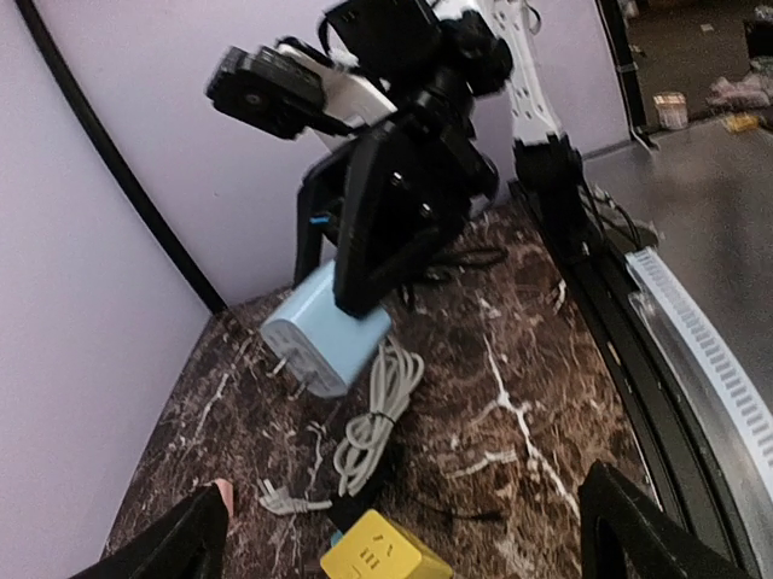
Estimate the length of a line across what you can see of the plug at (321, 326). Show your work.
Real size ≈ 4.2 cm
Edges: (290, 295), (363, 367)
Size in pixels = sqrt((363 - 290)^2 + (367 - 295)^2) = 103 px
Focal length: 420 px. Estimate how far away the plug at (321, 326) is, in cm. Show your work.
Distance from the camera = focal length * real size / size in pixels = 420 * 4.2 / 103 = 17.1 cm
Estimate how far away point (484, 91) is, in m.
0.28
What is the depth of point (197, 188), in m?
0.82
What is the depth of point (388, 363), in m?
0.48
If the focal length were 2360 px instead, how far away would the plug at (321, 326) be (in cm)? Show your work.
Distance from the camera = focal length * real size / size in pixels = 2360 * 4.2 / 103 = 96.2 cm
